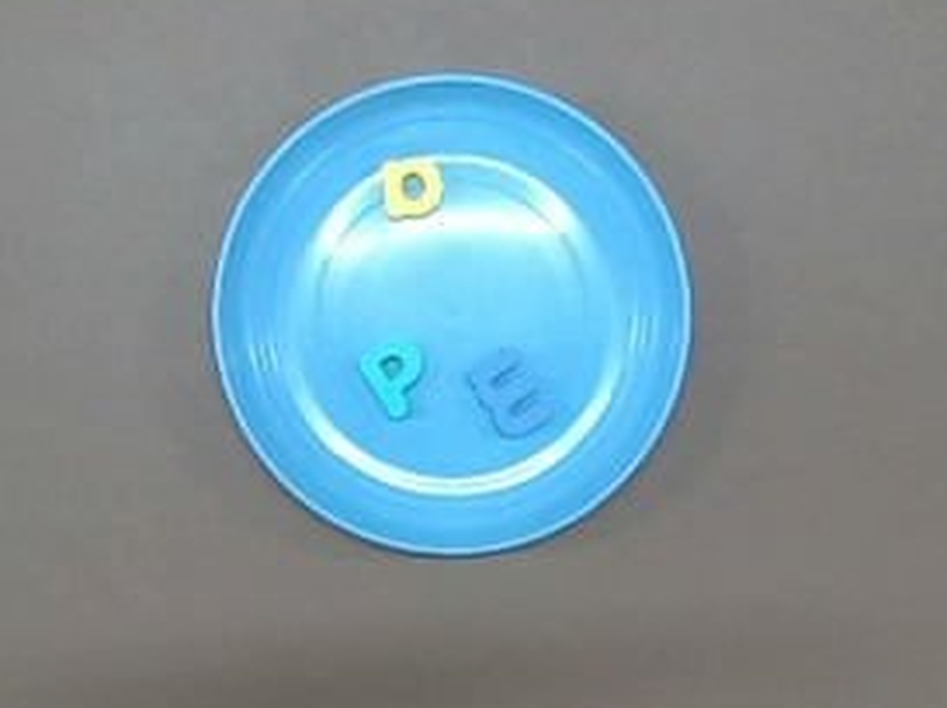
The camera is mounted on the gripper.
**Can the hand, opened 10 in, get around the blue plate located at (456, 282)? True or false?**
True

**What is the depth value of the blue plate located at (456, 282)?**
About 0.569 m from the camera.

